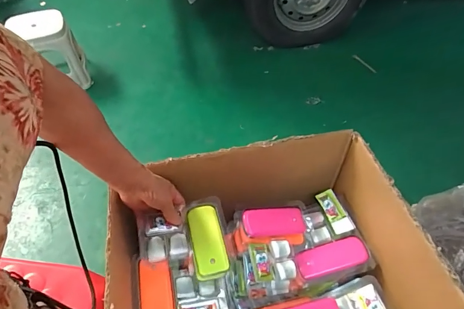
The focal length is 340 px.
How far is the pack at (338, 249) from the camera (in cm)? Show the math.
Opposite edges: (320, 192), (353, 274)
Physical size ~ 14.5 cm
Size in pixels = sqrt((353 - 320)**2 + (274 - 192)**2) = 88 px
Distance from the camera = focal length * physical size / size in pixels = 340 * 14.5 / 88 = 56.0 cm
